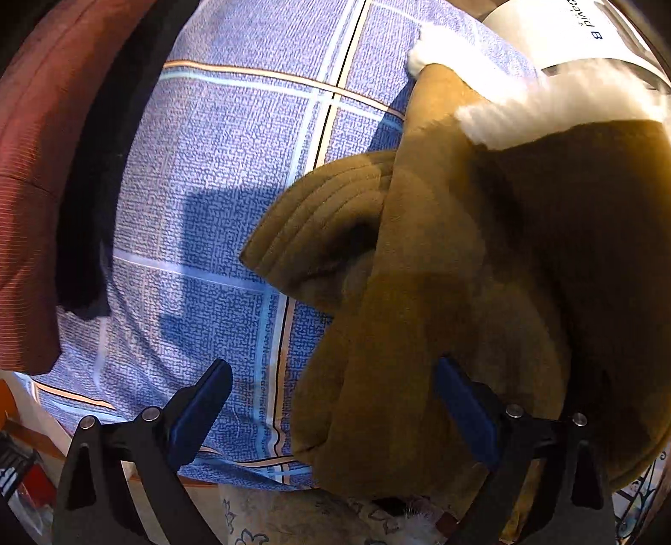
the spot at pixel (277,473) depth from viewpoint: 170 mm.
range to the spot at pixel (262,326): 181 mm.
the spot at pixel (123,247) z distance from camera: 151 mm.
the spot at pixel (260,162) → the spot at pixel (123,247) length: 124 mm.
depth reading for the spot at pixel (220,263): 172 mm.
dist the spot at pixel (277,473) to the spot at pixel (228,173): 242 mm.
